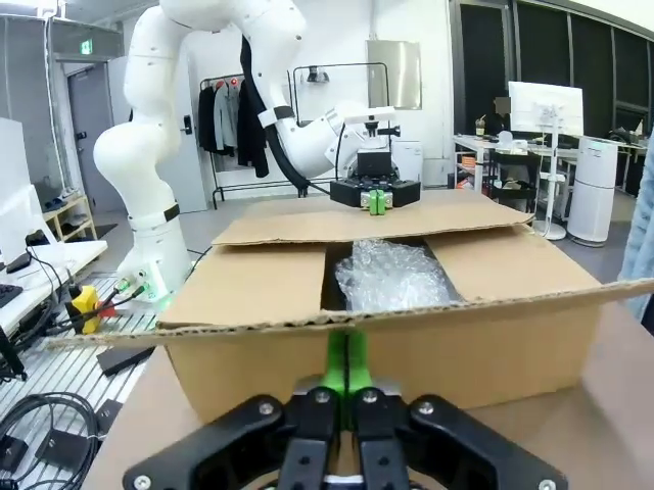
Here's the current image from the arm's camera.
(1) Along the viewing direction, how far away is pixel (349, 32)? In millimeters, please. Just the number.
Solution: 3575
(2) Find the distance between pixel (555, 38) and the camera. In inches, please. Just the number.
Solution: 132.2
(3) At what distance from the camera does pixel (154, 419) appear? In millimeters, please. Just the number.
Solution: 285
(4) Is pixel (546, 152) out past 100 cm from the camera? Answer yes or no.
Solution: yes
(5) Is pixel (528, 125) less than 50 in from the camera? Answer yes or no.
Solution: no
